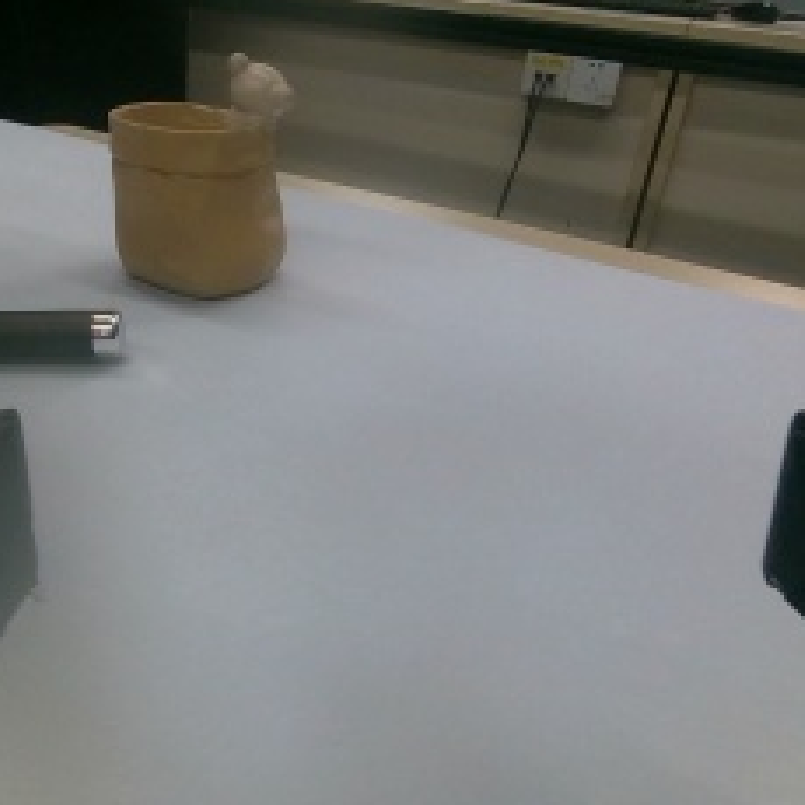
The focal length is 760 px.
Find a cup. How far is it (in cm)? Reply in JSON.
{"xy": [201, 236], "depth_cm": 34.7}
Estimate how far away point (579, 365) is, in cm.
32.9
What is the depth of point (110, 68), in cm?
140.1
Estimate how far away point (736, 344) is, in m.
0.358
